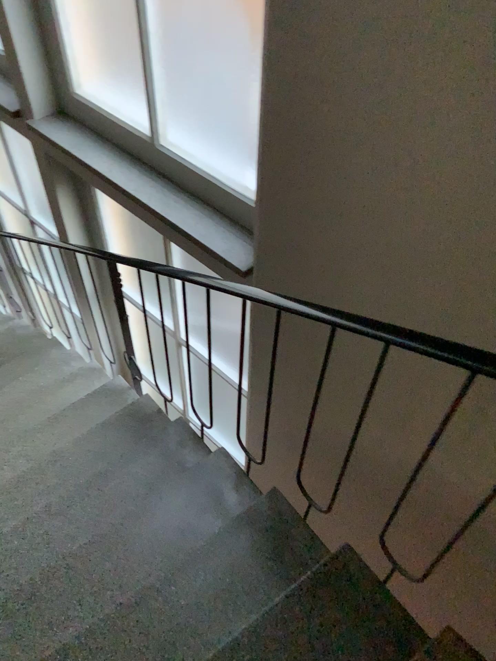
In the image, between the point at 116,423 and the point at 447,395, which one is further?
the point at 116,423

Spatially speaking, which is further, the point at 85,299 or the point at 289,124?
the point at 85,299

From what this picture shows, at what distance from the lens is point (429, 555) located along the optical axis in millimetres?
2076

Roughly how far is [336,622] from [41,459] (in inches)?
64.4

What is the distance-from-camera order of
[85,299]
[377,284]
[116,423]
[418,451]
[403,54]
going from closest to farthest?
[403,54] < [377,284] < [418,451] < [116,423] < [85,299]

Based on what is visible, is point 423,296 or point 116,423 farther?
point 116,423

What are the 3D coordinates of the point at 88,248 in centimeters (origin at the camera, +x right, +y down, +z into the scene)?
(-84, -40, 287)

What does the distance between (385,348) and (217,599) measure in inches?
34.7

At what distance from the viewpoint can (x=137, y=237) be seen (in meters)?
3.40

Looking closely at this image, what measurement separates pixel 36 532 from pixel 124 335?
1.11 metres

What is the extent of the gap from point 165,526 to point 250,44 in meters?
1.61

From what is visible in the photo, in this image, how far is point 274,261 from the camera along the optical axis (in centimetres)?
180

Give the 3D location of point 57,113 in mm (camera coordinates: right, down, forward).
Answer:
(-961, -1062, 2768)

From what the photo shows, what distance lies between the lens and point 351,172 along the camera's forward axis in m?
1.38

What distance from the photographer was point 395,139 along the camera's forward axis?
4.05 feet

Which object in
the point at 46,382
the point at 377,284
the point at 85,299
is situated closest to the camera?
the point at 377,284

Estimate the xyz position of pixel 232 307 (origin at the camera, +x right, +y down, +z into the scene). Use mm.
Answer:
(-60, -68, 2281)

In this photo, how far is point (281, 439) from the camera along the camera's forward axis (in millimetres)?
2426

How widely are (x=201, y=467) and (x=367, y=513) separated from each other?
0.70 meters

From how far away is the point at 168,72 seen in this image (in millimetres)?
2141

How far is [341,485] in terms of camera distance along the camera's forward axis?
225cm

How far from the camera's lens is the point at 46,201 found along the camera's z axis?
3.18 m

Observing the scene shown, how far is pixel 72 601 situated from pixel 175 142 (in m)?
1.76
